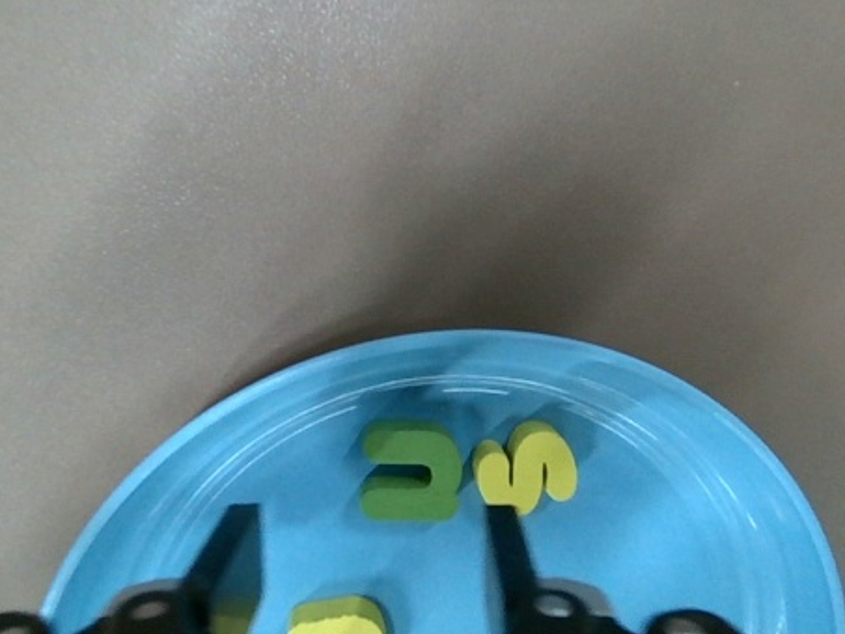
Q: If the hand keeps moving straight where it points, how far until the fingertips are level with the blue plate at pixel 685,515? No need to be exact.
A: 2 centimeters
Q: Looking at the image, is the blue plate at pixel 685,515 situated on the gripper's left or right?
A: Right
